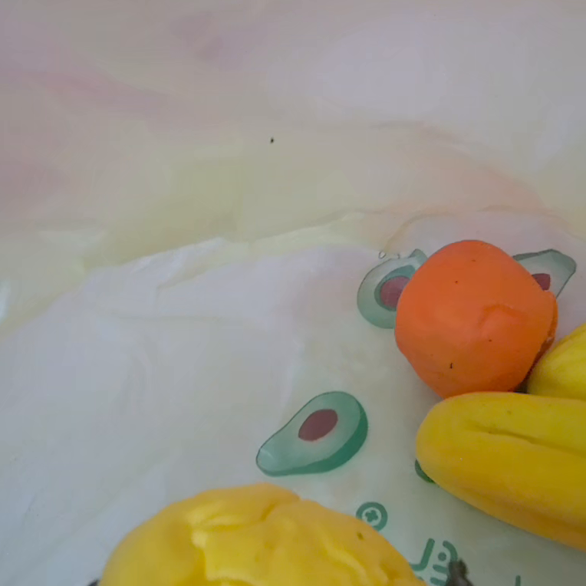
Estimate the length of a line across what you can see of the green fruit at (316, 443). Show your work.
Real span ~ 3.9 cm
Edge pixels: (292, 417), (338, 466)
Span in pixels = sqrt((338 - 292)**2 + (466 - 417)**2) = 67 px
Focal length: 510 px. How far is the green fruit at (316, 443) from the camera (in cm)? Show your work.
Distance from the camera = focal length * real span / span in pixels = 510 * 3.9 / 67 = 29.7 cm
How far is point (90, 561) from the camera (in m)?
0.31
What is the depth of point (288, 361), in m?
0.34
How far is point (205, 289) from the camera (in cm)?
39.6
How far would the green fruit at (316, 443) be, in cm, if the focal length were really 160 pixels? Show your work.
Distance from the camera = focal length * real span / span in pixels = 160 * 3.9 / 67 = 9.3 cm
